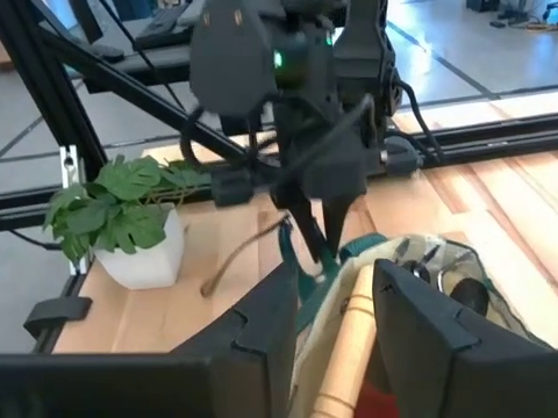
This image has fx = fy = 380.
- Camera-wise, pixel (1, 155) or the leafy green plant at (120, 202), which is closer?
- The leafy green plant at (120, 202).
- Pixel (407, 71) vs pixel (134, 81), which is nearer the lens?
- Pixel (134, 81).
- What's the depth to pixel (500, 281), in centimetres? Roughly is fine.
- 35 cm.
